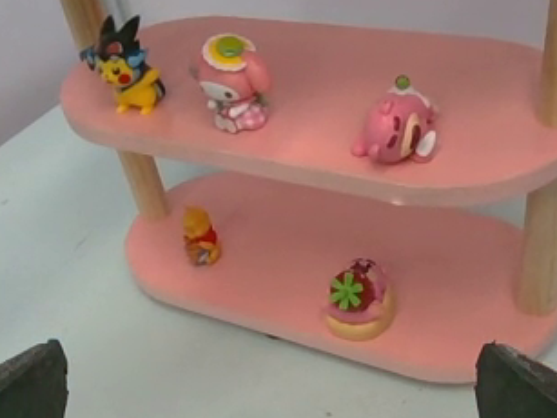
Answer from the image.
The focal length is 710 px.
Q1. What's the pink toy located at (398,133)'s width?
A1. ~43 mm

Q2. Not the pixel distance, the real one: how far is the pink toy located at (398,133) from the yellow-black toy located at (115,57)?
A2. ~200 mm

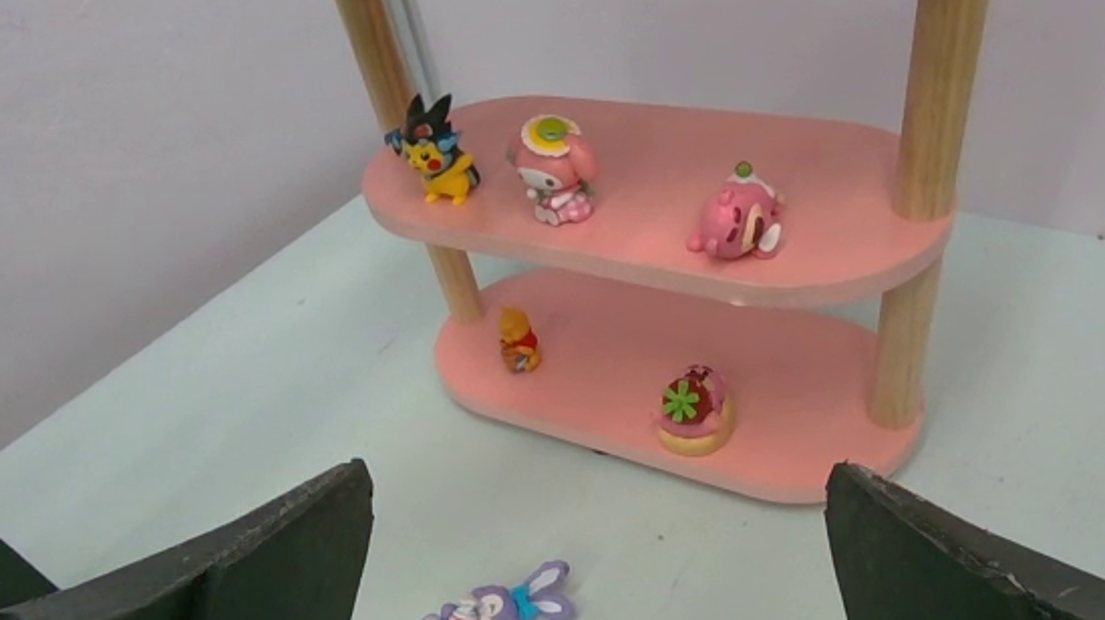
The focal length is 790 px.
Q3. Not the pixel distance, the real one: how far is the yellow-black toy located at (425,139) from the pink toy located at (739,220)?
A3. ~198 mm

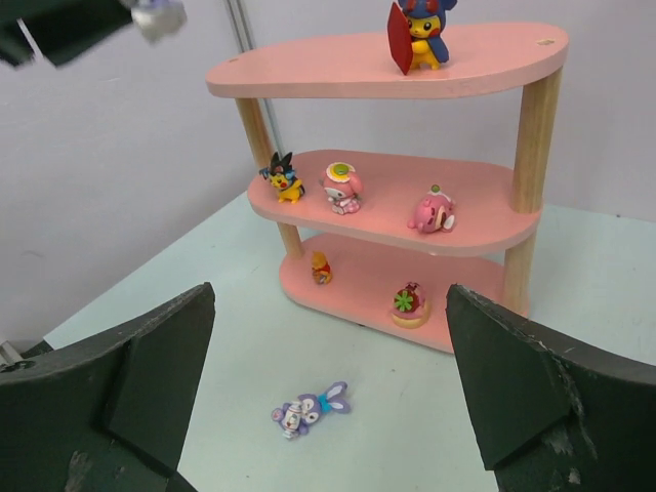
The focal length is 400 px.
Q4. Not the pixel distance, the real one: how far is the yellow-black toy located at (281,174) from the orange toy located at (322,274)?
A4. ~188 mm

